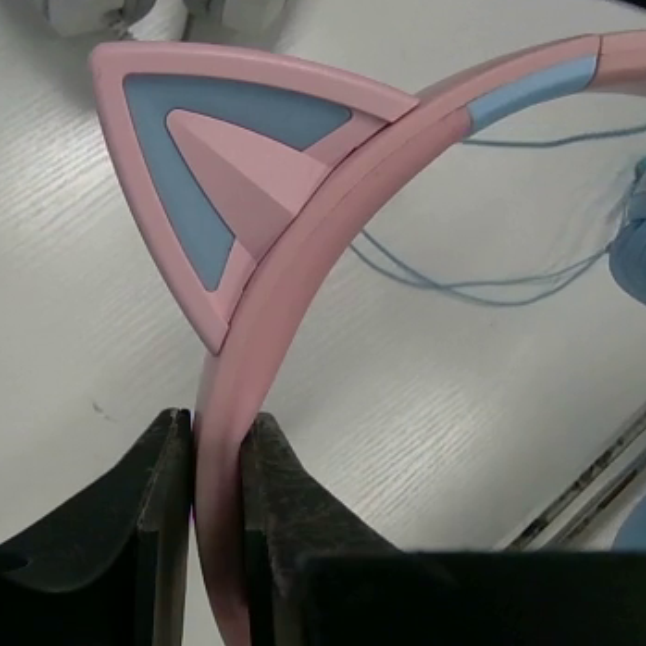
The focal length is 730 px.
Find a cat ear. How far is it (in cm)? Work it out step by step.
Position in the image: (223, 136)
Opposite edges: (97, 50), (297, 212)
Size in the image = sqrt((297 - 97)**2 + (212 - 50)**2) = 257 px
Actual size ~ 4.0 cm
Distance from the camera = focal length * actual size / size in the image = 730 * 4.0 / 257 = 11.4 cm
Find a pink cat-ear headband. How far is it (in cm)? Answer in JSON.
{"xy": [254, 160], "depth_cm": 11.6}
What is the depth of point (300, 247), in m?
0.118
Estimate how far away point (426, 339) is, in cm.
38.7
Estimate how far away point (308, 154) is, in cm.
11.7
